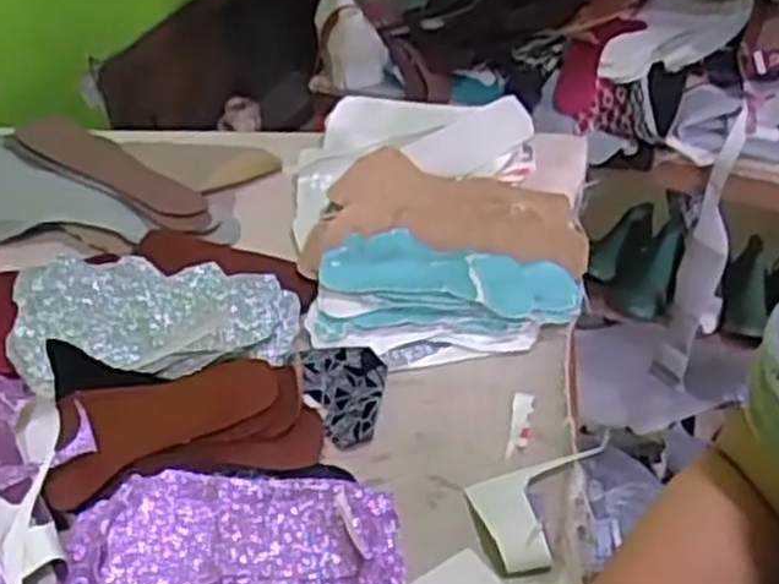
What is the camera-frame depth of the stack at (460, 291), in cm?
75.0
